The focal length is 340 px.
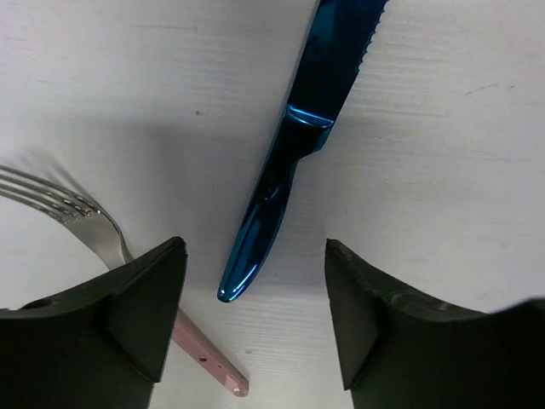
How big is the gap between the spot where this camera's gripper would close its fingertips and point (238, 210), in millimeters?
17

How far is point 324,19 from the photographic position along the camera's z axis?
103 mm

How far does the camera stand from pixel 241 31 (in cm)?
10.8

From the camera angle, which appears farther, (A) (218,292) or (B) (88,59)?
(A) (218,292)

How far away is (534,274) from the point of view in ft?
0.54

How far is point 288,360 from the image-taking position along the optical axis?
0.22 meters

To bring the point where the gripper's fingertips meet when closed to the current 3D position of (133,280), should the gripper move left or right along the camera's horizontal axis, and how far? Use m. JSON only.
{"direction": "left", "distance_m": 0.032}

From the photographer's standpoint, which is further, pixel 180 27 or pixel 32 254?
pixel 32 254

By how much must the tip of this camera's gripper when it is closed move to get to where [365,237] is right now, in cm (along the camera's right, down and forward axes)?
(5.2, -0.3, 0.7)

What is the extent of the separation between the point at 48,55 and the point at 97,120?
26mm

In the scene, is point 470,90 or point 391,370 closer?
point 391,370

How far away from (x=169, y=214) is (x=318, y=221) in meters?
0.07

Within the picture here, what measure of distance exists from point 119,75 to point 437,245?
0.15 m

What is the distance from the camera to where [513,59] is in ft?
0.36

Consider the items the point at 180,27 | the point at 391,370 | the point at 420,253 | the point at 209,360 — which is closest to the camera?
the point at 391,370

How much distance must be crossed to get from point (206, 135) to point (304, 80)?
4.3 centimetres

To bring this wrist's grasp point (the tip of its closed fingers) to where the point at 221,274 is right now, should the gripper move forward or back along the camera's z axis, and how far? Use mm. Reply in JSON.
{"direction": "forward", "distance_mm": 27}

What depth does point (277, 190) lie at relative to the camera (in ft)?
0.46

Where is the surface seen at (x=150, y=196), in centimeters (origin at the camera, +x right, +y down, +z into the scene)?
(-5.2, -0.5, 14.9)

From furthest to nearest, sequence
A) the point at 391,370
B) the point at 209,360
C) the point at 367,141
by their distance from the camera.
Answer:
1. the point at 209,360
2. the point at 367,141
3. the point at 391,370

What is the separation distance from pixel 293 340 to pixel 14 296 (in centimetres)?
17.2

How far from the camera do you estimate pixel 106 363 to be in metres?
0.08

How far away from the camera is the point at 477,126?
123 mm

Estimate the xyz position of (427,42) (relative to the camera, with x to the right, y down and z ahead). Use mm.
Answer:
(52, -54, 107)

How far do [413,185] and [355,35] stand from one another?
65 millimetres

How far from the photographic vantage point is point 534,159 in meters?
0.13

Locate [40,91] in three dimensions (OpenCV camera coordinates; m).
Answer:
(-0.084, -0.043, 0.124)
